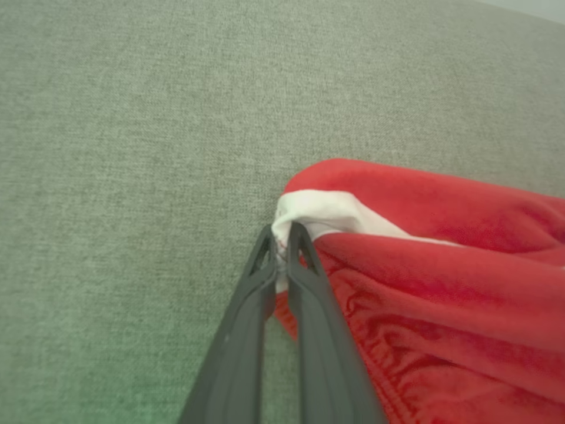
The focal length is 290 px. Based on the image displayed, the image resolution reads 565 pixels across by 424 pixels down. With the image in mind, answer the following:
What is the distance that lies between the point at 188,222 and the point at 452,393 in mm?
110

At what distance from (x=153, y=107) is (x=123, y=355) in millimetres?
98

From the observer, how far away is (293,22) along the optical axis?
166 mm

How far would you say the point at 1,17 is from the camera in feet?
0.433

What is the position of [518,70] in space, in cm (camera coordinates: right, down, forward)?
(16.2, -9.7, 19.4)

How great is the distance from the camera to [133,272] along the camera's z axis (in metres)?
0.097

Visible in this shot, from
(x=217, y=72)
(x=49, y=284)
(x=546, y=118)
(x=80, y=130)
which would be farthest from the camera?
(x=546, y=118)

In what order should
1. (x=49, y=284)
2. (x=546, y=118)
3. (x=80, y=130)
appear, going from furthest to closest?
(x=546, y=118) → (x=80, y=130) → (x=49, y=284)

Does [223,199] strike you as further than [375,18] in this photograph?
No

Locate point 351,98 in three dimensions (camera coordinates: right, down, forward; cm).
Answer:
(3.5, -5.7, 14.6)

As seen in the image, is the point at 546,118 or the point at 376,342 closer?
the point at 376,342

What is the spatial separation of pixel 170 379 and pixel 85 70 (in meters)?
0.133

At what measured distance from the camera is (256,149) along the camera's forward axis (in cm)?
12.4

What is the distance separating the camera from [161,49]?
138 millimetres

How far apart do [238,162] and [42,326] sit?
8.8 centimetres

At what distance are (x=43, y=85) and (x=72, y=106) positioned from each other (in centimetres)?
1.8

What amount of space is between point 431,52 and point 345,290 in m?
0.166

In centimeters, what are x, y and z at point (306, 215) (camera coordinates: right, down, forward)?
(0.8, 0.1, 9.4)

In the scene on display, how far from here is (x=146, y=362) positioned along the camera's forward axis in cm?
8.8

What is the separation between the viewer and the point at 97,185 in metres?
0.106

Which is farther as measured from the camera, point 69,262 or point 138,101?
point 138,101

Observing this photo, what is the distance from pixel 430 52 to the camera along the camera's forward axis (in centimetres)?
18.1

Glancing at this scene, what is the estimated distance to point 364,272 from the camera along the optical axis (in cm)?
9.9
